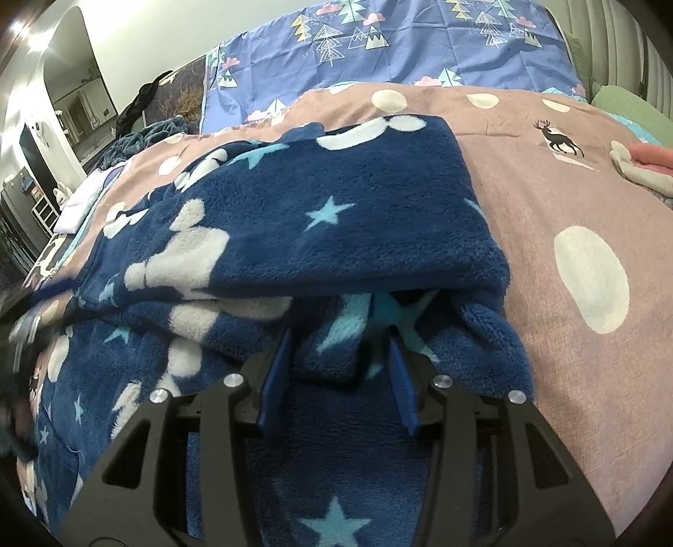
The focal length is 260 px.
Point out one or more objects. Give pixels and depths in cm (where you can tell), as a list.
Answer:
- pink dotted bed cover [581, 202]
- navy fleece garment [337, 219]: 12.3 cm

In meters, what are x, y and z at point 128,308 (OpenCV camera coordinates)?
(-0.147, 0.028, 0.136)

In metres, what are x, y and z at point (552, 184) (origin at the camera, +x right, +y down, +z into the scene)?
(0.168, -0.065, 0.141)

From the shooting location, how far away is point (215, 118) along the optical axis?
77.5 cm

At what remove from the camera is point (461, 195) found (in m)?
0.12

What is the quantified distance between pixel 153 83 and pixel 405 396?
1.53 meters

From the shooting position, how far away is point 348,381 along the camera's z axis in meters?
0.10

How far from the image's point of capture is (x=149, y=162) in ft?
1.79

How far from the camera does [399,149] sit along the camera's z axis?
0.509 feet

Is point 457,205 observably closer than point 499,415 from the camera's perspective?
No

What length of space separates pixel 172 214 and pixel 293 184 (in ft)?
0.33

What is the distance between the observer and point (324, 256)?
0.11 m

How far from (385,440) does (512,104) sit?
583 millimetres

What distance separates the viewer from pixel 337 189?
138 mm

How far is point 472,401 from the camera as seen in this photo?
0.222 feet

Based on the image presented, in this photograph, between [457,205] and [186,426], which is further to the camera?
[457,205]

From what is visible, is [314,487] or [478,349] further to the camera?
[478,349]

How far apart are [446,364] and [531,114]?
526mm
